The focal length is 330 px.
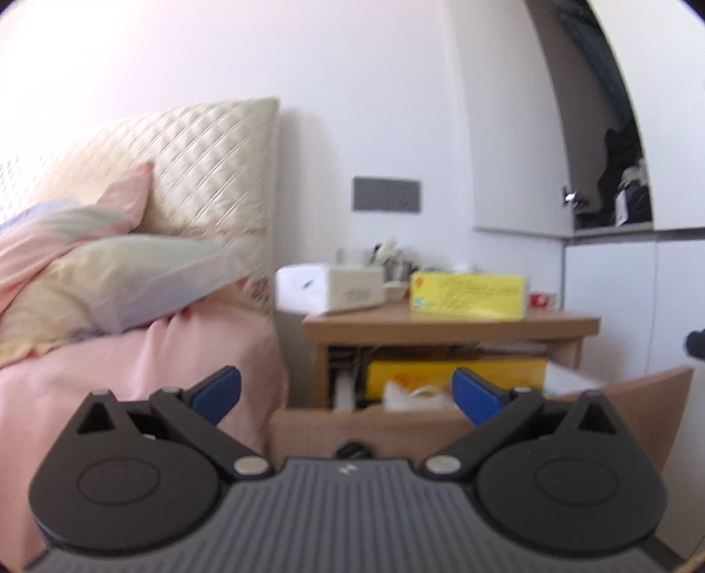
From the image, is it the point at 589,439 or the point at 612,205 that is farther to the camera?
the point at 612,205

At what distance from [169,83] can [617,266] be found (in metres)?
1.32

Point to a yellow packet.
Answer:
(426, 370)

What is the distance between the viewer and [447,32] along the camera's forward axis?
29.66 inches

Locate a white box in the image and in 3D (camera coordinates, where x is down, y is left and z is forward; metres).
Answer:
[347, 289], at (-0.005, 0.004, 0.410)

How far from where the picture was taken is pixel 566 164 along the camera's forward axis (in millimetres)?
787

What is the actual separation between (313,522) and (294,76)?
95.4 cm

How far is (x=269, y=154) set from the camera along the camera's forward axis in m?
0.68

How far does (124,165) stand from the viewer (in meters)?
0.61

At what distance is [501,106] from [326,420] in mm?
965

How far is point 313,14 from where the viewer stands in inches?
28.37

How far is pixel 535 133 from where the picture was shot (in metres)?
0.78

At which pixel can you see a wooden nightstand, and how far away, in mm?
[449,329], 350 mm

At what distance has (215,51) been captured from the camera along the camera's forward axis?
70.9 cm

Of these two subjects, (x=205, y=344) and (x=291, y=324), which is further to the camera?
(x=291, y=324)

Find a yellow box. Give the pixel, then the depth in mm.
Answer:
[469,292], 396 mm

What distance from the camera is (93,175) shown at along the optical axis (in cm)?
60.0

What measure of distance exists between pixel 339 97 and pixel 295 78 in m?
0.14

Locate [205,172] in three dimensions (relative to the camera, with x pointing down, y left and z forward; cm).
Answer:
(-26.0, 31.3, 62.2)

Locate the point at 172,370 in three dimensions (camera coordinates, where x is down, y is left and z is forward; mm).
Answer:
(68, 155, 248)
